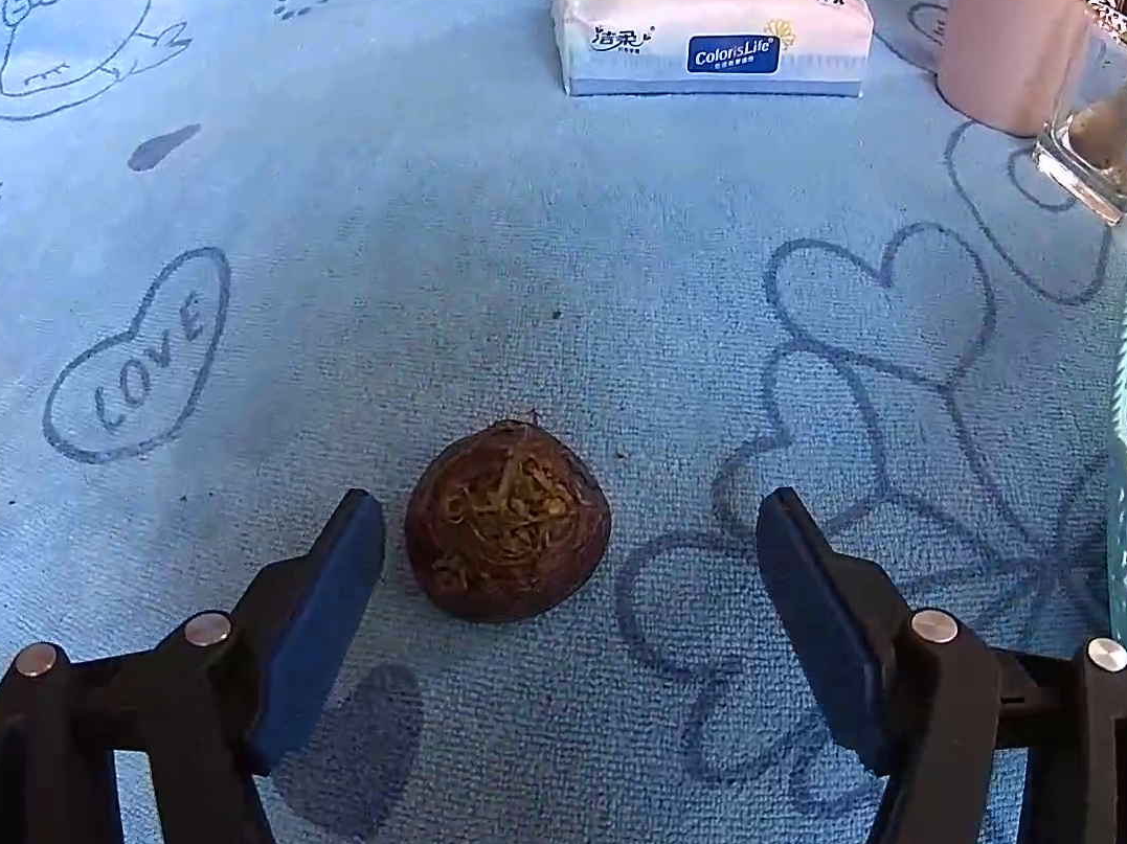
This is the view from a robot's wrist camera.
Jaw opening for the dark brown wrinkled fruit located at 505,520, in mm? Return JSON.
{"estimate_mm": 39}
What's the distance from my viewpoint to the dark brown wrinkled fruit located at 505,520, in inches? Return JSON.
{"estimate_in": 4.4}
